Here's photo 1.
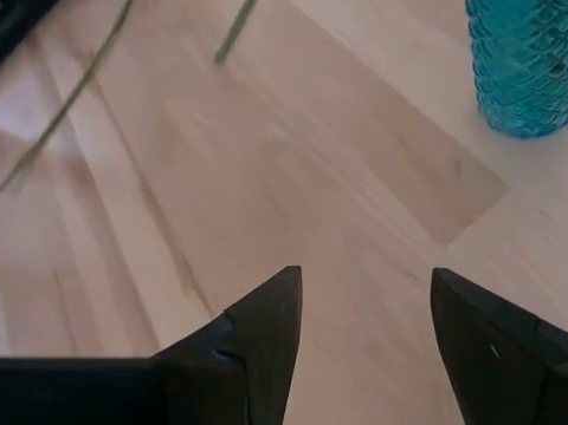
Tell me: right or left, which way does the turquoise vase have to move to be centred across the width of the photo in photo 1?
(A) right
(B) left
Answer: B
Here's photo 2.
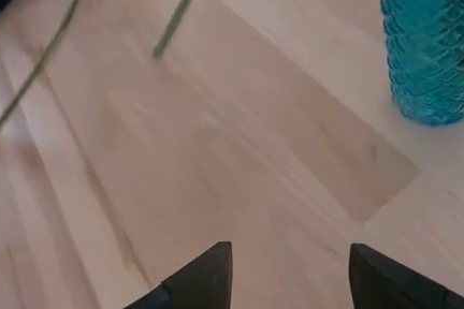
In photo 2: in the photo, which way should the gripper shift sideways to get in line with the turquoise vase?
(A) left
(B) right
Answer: B
